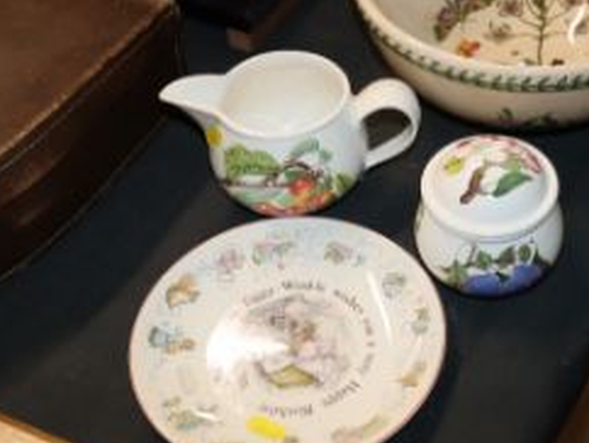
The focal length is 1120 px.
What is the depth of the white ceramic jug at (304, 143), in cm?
73.2
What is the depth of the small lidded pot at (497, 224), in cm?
67.6
